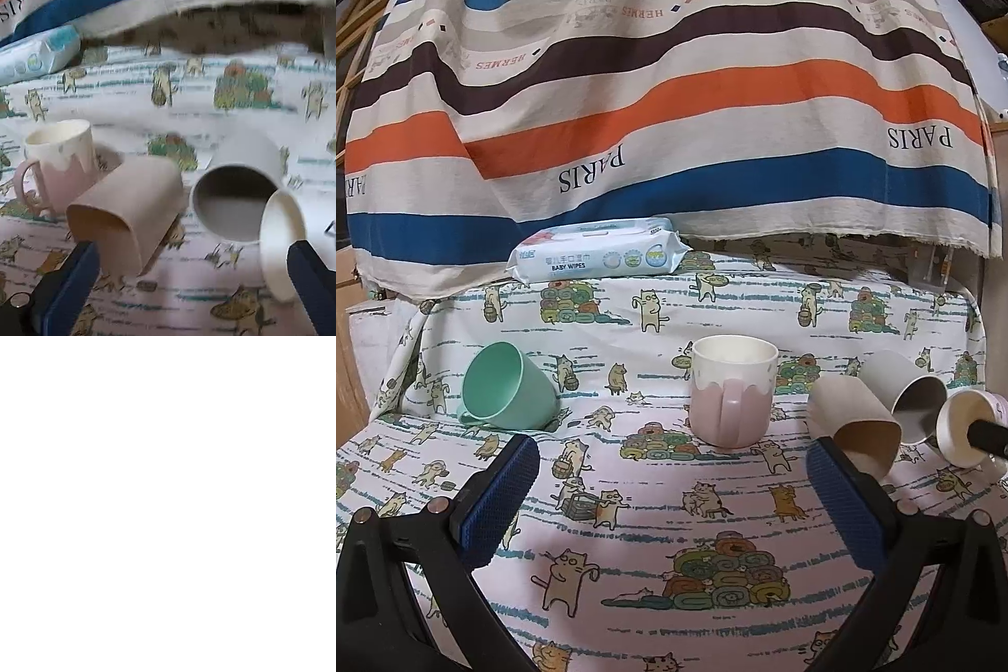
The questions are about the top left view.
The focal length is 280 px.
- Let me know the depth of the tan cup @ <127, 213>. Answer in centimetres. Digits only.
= 19.8
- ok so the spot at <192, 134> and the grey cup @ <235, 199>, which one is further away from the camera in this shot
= spot at <192, 134>
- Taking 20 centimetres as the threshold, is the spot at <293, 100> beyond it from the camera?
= yes
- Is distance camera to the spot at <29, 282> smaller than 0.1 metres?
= no
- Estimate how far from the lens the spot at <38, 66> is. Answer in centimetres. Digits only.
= 35.5
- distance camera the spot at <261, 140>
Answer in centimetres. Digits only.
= 27.3
